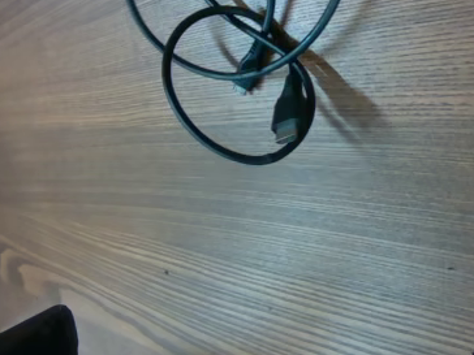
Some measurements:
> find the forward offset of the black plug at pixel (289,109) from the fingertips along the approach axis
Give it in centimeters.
19.4 cm
